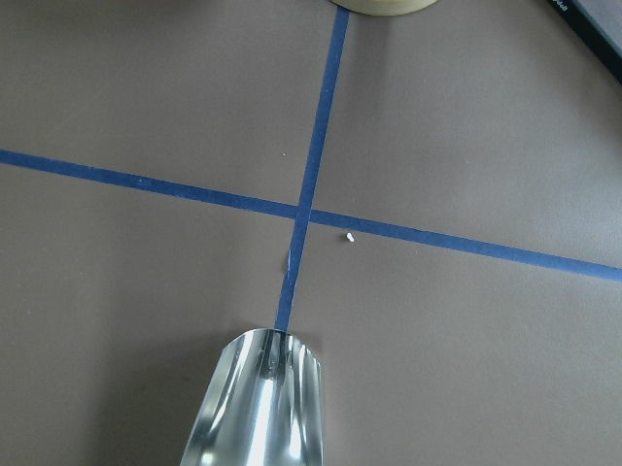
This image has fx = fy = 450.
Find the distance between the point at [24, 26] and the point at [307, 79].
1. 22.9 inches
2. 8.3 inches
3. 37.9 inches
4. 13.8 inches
2
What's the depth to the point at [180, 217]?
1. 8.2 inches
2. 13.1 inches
2
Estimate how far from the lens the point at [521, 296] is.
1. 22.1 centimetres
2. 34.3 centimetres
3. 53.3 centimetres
2
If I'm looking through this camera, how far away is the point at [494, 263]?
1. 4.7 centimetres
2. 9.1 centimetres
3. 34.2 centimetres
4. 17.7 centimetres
3
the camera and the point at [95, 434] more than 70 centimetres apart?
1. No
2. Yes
1
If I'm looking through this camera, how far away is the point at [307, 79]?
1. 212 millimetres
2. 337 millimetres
2
